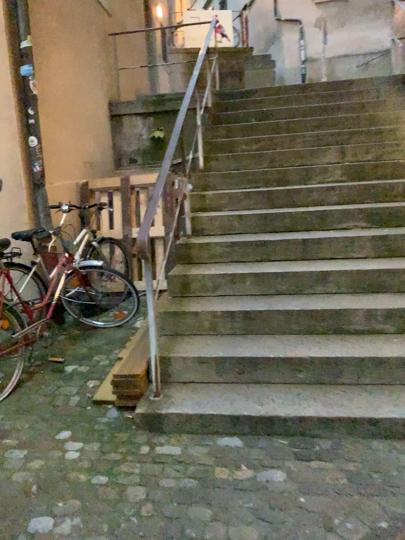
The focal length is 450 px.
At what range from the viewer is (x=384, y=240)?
3.20 m

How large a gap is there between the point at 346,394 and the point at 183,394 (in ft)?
2.78

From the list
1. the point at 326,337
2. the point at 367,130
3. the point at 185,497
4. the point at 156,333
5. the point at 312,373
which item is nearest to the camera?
the point at 185,497

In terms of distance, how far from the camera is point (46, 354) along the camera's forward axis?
3.17 m

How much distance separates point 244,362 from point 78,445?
960 mm

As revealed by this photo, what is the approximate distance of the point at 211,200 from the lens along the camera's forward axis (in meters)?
3.99

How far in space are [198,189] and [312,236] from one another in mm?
1302

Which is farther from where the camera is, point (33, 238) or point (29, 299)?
point (33, 238)

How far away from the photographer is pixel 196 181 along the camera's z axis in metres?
4.31

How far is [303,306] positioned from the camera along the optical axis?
2.78 meters

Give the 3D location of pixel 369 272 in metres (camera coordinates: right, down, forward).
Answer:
(1.11, 0.05, 2.96)

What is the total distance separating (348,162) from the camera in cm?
405

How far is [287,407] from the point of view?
7.37ft

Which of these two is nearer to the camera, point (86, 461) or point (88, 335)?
point (86, 461)

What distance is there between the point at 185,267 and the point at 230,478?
5.40ft

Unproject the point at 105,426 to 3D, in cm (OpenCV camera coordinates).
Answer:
(-50, 85, 234)

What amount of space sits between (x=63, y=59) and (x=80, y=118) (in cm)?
58

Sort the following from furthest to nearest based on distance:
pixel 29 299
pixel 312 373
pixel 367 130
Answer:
pixel 367 130 > pixel 29 299 > pixel 312 373

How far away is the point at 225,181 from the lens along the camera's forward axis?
4.22m

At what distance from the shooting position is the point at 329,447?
205cm

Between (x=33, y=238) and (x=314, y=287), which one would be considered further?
(x=33, y=238)

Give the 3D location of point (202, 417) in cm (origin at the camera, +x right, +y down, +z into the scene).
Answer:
(0, 78, 227)

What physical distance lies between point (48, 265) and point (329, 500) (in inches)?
111
